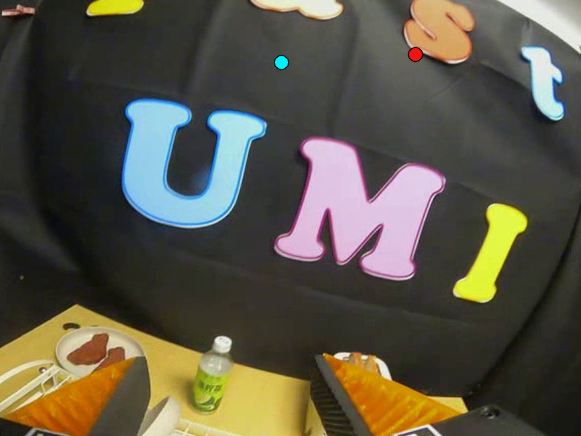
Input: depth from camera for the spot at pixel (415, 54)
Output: Around 71.5 centimetres.
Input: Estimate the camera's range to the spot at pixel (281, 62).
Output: Around 70.7 centimetres.
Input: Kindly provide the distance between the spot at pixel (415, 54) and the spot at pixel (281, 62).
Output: Around 35.3 centimetres.
